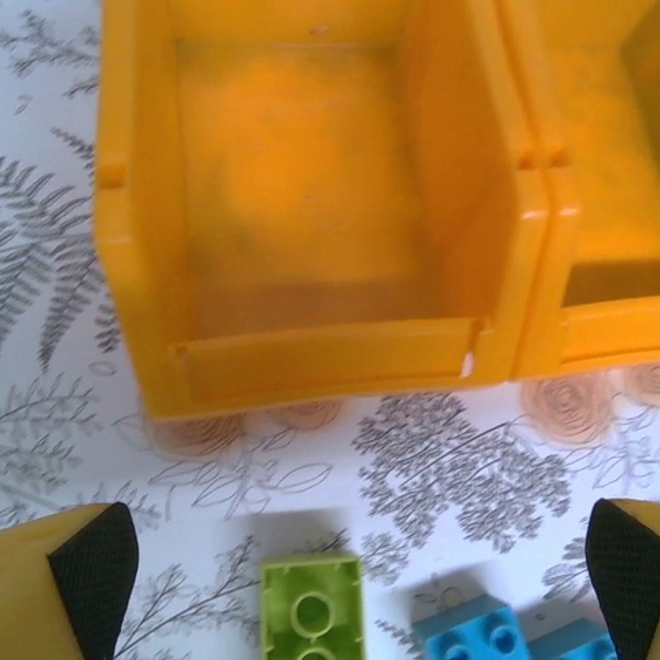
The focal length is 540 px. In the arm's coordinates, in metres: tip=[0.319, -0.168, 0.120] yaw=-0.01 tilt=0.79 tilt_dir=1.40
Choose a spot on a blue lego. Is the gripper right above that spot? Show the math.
Blue lego: at (498, 637)
Spot straight below the gripper: (314, 518)
Gap right in the image ≈ 0.058 m
Gap up in the image ≈ -0.037 m
Image right, in the arm's axes = (cos(yaw), sin(yaw)) = (cos(-0.01), sin(-0.01)) = (1.000, -0.010)
Image up, in the arm's axes = (-sin(yaw), cos(yaw)) = (0.010, 1.000)
Move = gap right · image right + gap up · image up = 0.058 · (1.000, -0.010) + (-0.037) · (0.010, 1.000) = (0.058, -0.038) m
Target = tip + move = (0.319, -0.168) + (0.058, -0.038) = (0.377, -0.206) m
Length of the move = √(0.058² + (-0.038)²) = 0.069 m
Lined up (within 0.02 m)? 0.069 ≥ 0.02, so no
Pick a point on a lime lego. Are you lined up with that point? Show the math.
Lime lego: at (312, 605)
Spot straight below the gripper: (314, 518)
Gap right in the image ≈ -0.001 m
Gap up in the image ≈ -0.027 m
Image right, in the arm's axes = (cos(yaw), sin(yaw)) = (cos(-0.01), sin(-0.01)) = (1.000, -0.010)
Image up, in the arm's axes = (-sin(yaw), cos(yaw)) = (0.010, 1.000)
Move = gap right · image right + gap up · image up = -0.001 · (1.000, -0.010) + (-0.027) · (0.010, 1.000) = (-0.001, -0.027) m
Target = tip + move = (0.319, -0.168) + (-0.001, -0.027) = (0.318, -0.195) m
Length of the move = √((-0.001)² + (-0.027)²) = 0.027 m
Lined up (within 0.02 m)? 0.027 ≥ 0.02, so no
